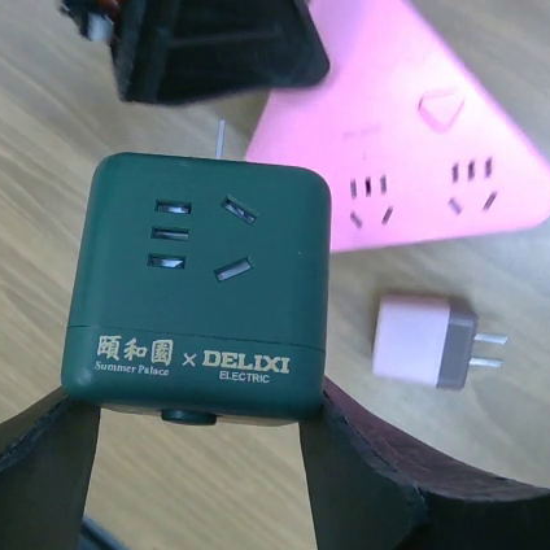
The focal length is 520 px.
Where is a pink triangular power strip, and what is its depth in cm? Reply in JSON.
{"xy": [420, 158], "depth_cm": 21.1}
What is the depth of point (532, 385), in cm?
25.8
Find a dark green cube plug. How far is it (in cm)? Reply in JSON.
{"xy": [199, 317], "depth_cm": 10.9}
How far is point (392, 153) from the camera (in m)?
0.214
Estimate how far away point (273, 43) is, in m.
0.176
